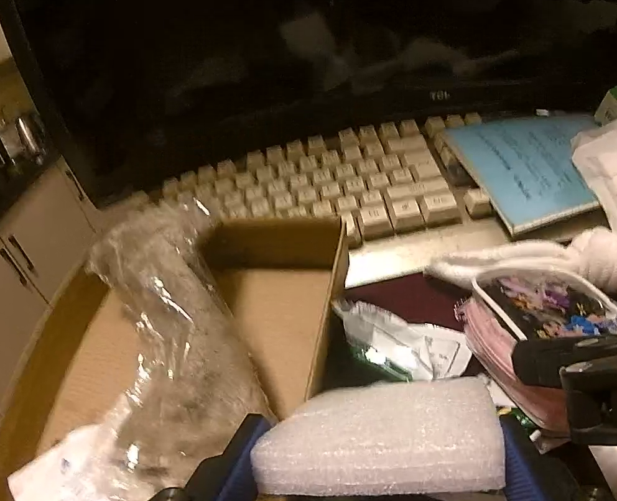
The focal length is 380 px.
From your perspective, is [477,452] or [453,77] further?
[453,77]

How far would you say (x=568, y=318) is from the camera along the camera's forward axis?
14.6 cm

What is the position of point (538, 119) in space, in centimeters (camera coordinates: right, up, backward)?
(21.1, 13.7, -30.6)

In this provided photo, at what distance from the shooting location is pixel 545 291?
0.17 metres

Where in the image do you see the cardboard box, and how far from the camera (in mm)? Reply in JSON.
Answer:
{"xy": [282, 273], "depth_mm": 250}

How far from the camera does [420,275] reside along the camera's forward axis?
0.25m

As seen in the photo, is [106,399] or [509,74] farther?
[509,74]

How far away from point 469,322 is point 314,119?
0.24m

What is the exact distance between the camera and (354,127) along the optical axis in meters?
0.35

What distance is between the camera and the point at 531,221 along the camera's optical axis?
24.3 cm

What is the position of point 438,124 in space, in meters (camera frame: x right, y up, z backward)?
(0.117, 0.124, -0.334)

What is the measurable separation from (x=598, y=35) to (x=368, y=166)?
279 mm

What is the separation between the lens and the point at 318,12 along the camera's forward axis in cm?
27.3

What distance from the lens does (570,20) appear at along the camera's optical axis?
253mm

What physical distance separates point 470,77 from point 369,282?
22.3 cm

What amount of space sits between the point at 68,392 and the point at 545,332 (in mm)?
299

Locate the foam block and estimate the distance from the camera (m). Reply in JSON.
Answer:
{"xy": [384, 438], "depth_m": 0.095}

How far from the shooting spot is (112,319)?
0.26 m

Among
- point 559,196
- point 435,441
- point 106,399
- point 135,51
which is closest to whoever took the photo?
point 435,441
